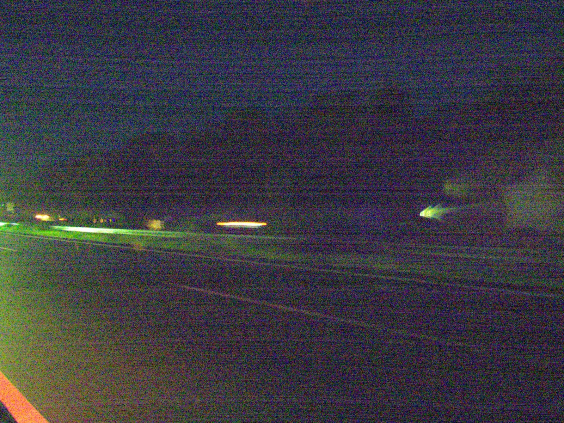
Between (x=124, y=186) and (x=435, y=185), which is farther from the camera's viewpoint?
(x=124, y=186)

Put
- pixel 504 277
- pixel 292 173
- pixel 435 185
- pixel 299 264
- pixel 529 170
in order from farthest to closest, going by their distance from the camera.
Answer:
pixel 292 173 → pixel 435 185 → pixel 529 170 → pixel 299 264 → pixel 504 277

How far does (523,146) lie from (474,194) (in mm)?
4906

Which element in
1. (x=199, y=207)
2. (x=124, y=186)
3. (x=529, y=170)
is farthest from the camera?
(x=124, y=186)

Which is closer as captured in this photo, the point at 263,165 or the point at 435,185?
the point at 435,185

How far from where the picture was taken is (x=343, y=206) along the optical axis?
37.0 m

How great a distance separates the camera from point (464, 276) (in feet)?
29.4

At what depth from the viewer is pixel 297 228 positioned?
43.8ft

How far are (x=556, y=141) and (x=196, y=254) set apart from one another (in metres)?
28.8

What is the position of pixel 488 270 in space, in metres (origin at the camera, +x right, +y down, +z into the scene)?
(4.87, 1.35, 8.75)

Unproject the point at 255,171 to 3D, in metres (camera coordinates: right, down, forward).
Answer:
(-3.55, -5.03, 45.14)

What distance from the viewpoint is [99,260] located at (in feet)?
38.4

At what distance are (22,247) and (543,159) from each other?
34760 millimetres

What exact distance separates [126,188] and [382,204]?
49730 millimetres

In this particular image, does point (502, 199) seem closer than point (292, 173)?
Yes

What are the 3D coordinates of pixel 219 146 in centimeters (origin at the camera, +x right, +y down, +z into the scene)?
(-1003, -1013, 5553)

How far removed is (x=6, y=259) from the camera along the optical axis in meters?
11.8

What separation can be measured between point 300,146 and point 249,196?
9.16 metres

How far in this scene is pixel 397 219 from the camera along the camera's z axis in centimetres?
3281

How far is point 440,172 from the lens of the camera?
32.0m

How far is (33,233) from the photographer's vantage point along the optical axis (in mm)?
29567

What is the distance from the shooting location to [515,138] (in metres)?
29.1

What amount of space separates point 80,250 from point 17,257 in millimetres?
2780
